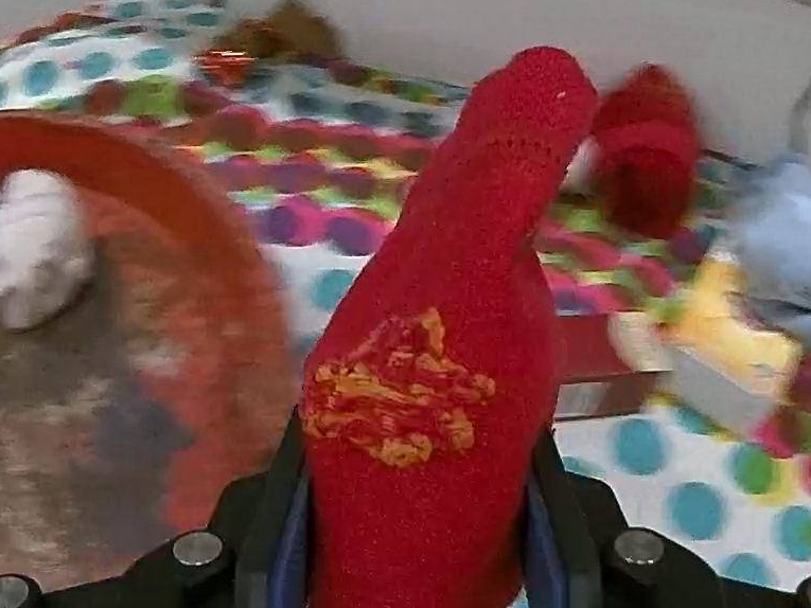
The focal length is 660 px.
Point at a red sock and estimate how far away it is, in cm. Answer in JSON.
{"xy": [428, 378], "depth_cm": 8.9}
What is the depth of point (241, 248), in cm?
25.9
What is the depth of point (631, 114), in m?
0.331
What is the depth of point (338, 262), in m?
0.303
